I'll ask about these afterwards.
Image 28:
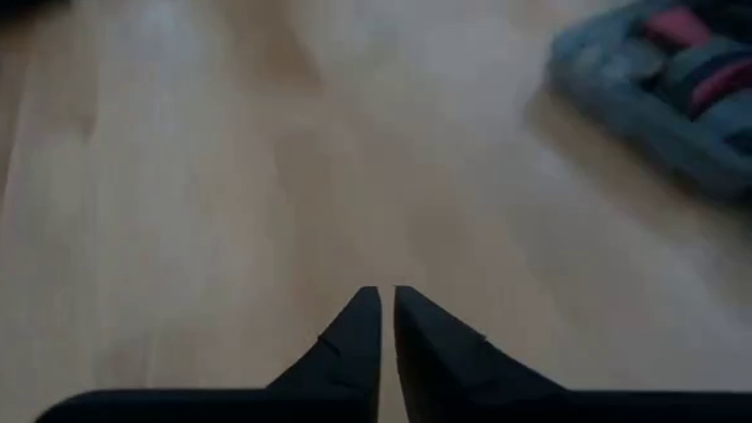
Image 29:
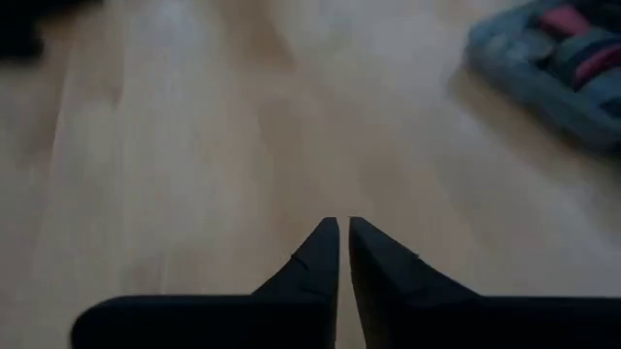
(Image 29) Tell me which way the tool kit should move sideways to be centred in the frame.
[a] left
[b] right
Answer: [a] left
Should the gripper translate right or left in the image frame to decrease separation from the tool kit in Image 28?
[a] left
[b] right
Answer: [b] right
